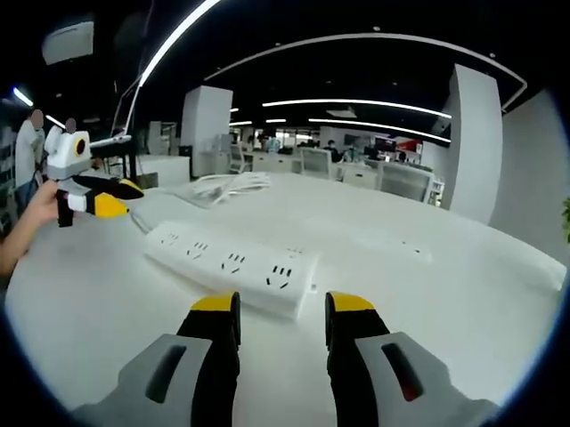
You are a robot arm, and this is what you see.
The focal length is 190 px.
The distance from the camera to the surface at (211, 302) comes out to 93 mm.
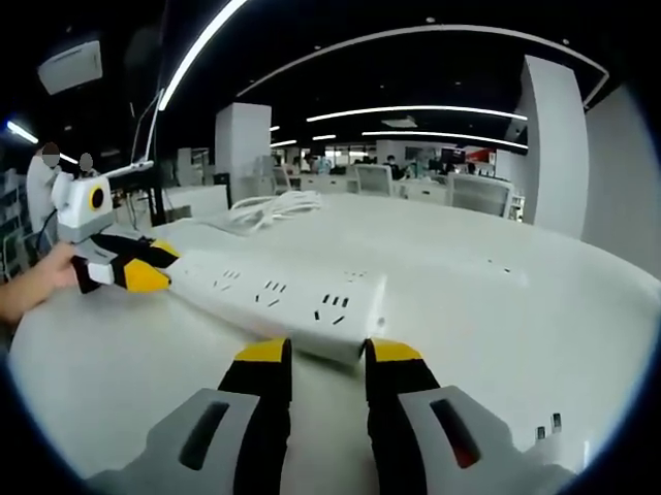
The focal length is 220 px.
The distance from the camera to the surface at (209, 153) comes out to 4479 mm.
